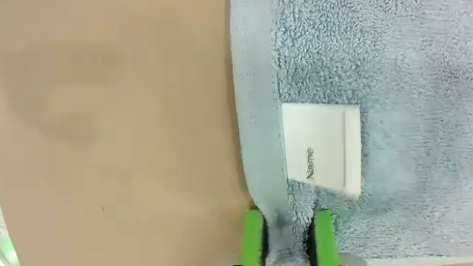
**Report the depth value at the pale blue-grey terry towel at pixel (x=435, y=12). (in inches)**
Seen from the camera, the pale blue-grey terry towel at pixel (x=435, y=12) lies at a depth of 4.9in.

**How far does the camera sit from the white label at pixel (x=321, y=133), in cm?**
The distance from the camera to the white label at pixel (x=321, y=133) is 13.8cm.

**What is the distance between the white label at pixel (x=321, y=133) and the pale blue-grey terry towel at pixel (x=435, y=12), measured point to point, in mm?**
Between the white label at pixel (x=321, y=133) and the pale blue-grey terry towel at pixel (x=435, y=12), the distance is 67mm.

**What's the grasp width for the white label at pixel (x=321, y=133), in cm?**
The real width of the white label at pixel (x=321, y=133) is roughly 3.0cm.

